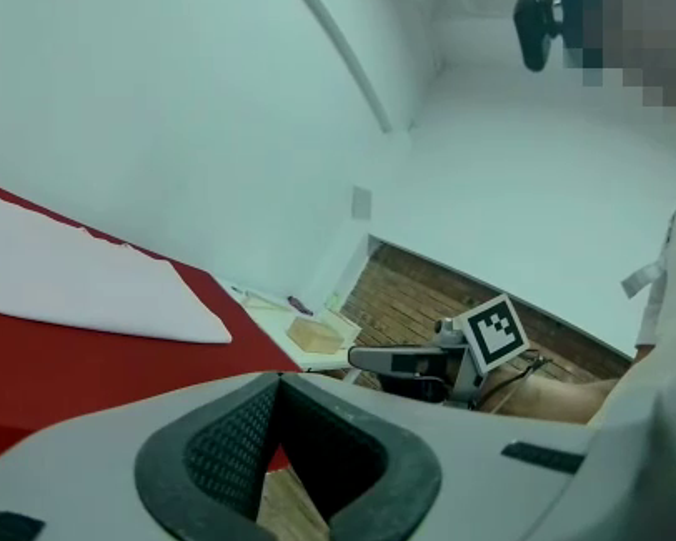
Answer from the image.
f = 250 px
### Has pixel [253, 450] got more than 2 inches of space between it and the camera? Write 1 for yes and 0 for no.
1

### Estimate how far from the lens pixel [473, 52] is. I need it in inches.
61.6 inches

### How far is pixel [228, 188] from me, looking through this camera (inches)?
38.5 inches

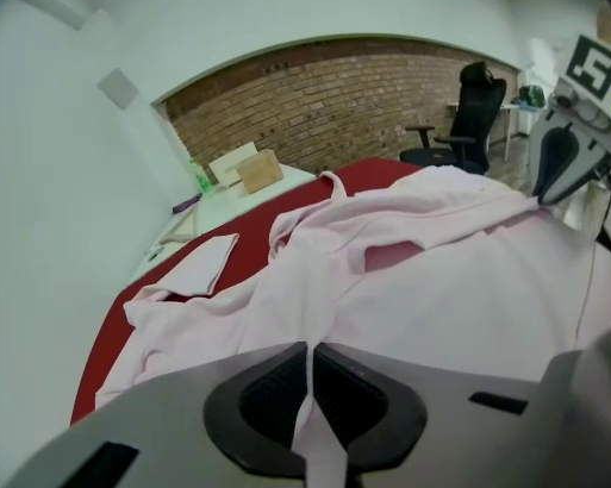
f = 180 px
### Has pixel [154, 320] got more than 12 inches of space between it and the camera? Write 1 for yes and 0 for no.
0

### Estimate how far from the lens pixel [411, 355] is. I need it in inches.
4.0 inches

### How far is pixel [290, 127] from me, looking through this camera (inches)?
46.6 inches

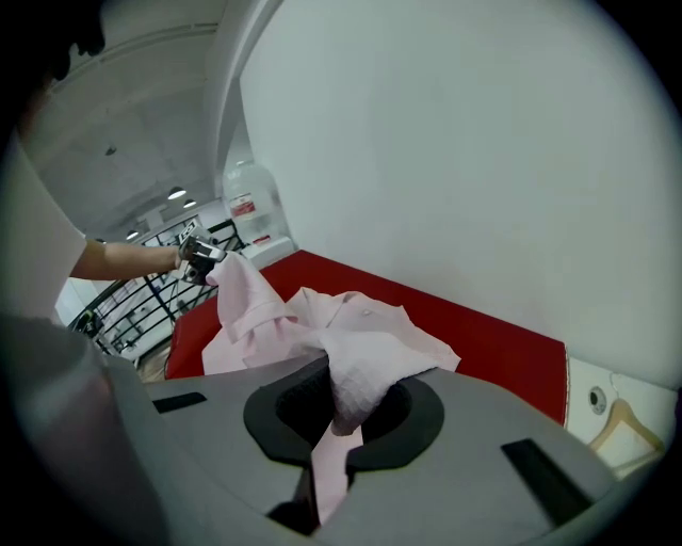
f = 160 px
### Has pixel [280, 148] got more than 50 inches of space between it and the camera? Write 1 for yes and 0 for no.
0

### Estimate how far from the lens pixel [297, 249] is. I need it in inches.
38.6 inches

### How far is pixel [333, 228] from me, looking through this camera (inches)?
25.5 inches

